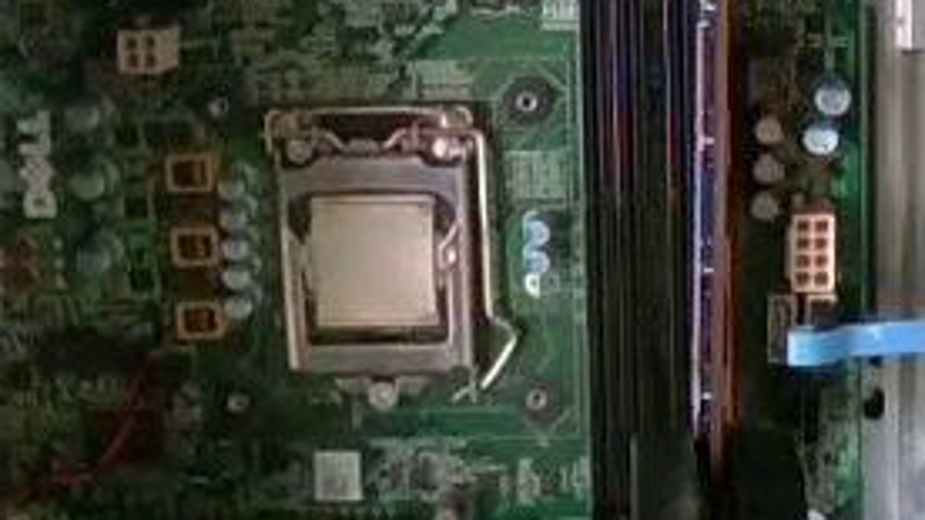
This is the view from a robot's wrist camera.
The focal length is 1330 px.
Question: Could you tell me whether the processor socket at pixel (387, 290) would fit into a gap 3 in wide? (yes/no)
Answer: yes

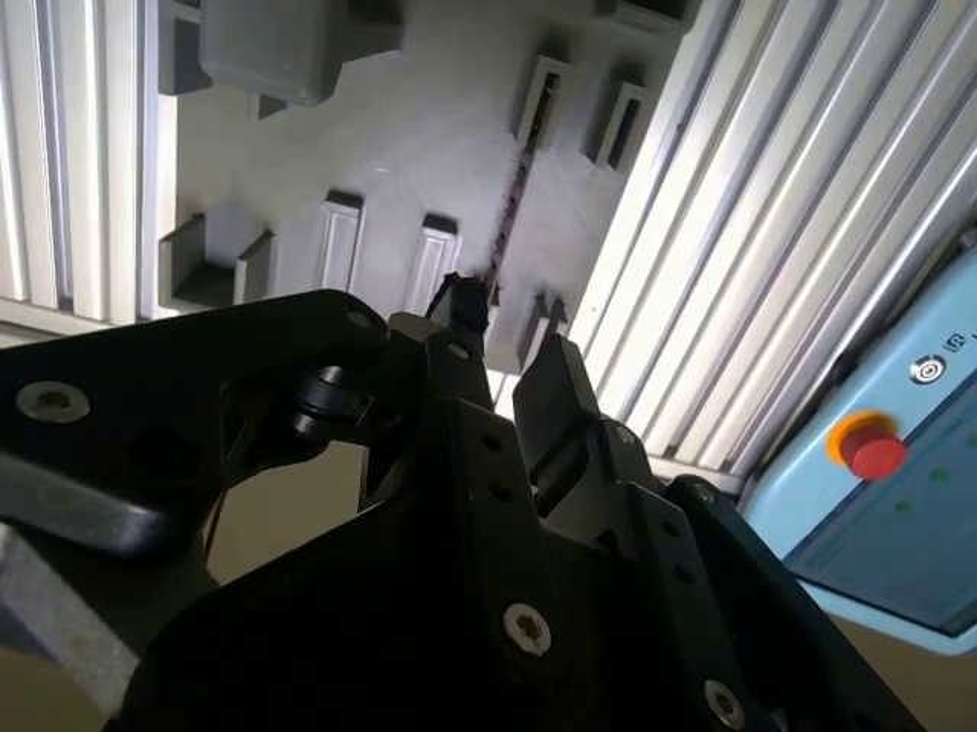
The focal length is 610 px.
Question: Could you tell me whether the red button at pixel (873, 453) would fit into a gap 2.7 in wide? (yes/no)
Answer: yes

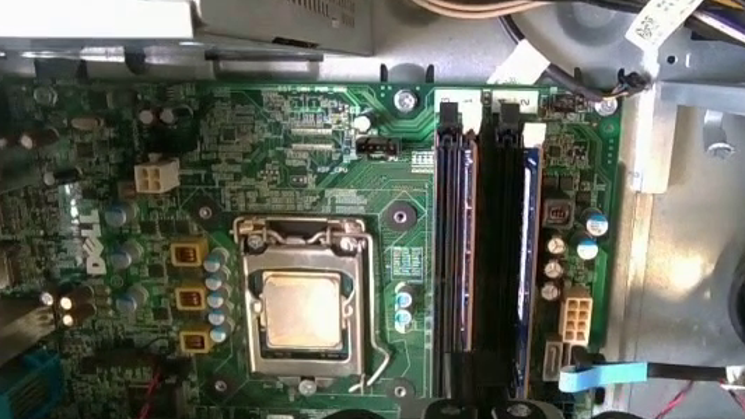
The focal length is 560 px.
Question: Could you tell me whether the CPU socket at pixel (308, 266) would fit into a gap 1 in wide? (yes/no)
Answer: no

